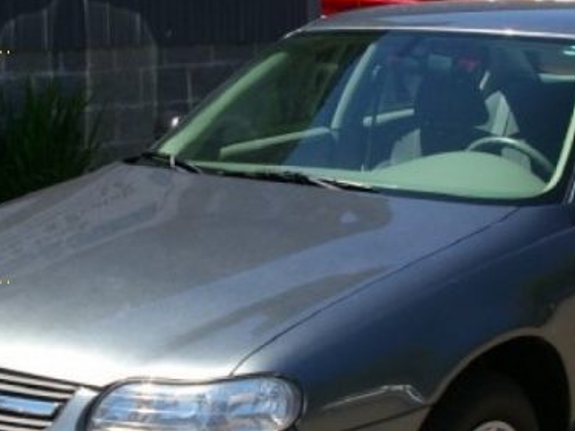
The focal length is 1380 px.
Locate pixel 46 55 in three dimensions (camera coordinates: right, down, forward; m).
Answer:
(-1.41, -0.94, 8.11)

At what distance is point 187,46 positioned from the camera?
9005mm

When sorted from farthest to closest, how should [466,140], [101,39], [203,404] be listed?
1. [101,39]
2. [466,140]
3. [203,404]

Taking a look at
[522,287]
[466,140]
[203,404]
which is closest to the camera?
[203,404]

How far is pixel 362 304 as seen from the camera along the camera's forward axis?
3.40m

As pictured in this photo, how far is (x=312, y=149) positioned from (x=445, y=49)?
594 millimetres

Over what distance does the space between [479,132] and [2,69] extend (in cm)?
415

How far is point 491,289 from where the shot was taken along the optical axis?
364cm

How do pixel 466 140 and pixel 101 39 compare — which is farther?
pixel 101 39

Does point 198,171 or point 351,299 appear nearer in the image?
point 351,299

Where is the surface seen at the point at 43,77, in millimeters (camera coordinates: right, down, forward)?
(-1430, -810, 8115)

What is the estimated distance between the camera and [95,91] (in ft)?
27.7

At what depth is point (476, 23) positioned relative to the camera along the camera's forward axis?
479cm

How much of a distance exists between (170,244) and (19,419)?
0.79 metres

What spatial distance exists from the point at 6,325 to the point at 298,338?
75cm

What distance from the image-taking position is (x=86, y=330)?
3.37 m

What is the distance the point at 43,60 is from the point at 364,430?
5.30 m

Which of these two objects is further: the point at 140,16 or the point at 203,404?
the point at 140,16

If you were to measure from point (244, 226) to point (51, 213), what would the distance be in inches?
28.9

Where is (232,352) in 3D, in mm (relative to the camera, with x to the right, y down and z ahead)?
(-128, 317, 3217)

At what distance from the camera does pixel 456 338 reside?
11.4 ft

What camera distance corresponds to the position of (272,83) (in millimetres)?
5036

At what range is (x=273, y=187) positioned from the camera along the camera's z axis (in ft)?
14.2
